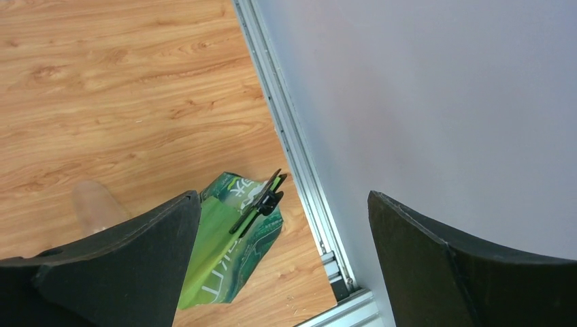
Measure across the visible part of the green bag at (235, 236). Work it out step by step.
Real span ≈ 15.4 cm
Edge pixels: (222, 302), (247, 179)
Span in the image = √((247 - 222)² + (302 - 179)²) = 126 px
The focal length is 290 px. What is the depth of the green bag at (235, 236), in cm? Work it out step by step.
Distance from the camera = focal length × real span / span in the image = 290 × 15.4 / 126 = 35.4 cm
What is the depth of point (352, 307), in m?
0.537
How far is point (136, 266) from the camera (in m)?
0.084
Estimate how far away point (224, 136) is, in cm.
55.1
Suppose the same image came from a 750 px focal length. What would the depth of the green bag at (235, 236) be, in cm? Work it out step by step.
Distance from the camera = focal length × real span / span in the image = 750 × 15.4 / 126 = 91.7 cm
